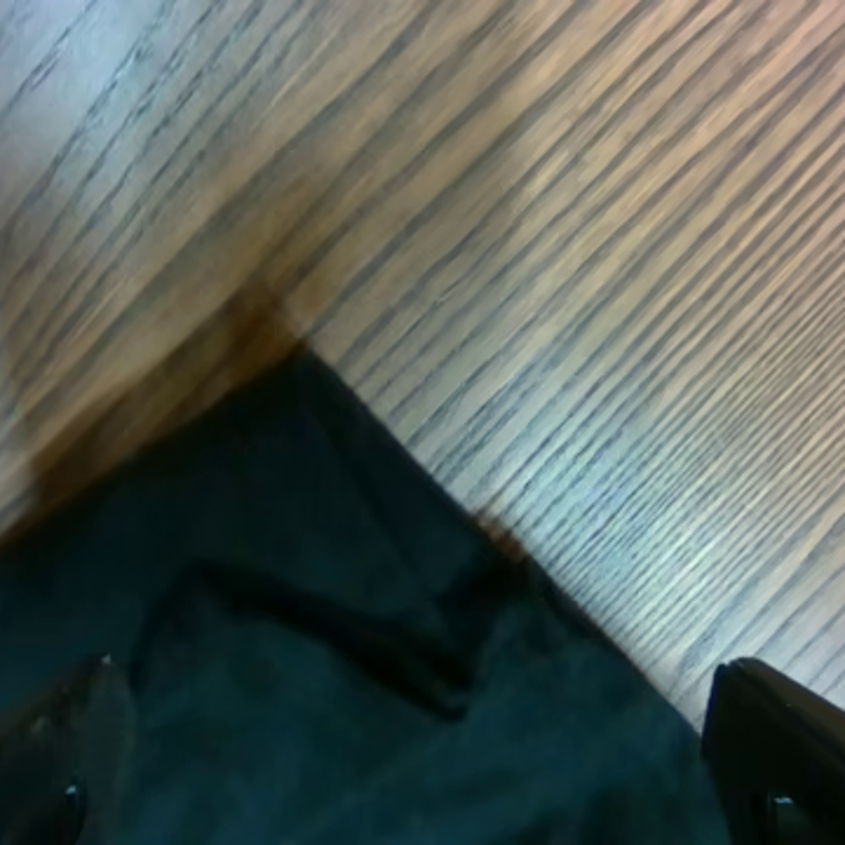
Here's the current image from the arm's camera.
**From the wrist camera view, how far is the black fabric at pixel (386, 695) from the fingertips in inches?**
3.5 inches

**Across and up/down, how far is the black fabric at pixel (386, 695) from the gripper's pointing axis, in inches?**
left: 0.3 inches, down: 2.4 inches

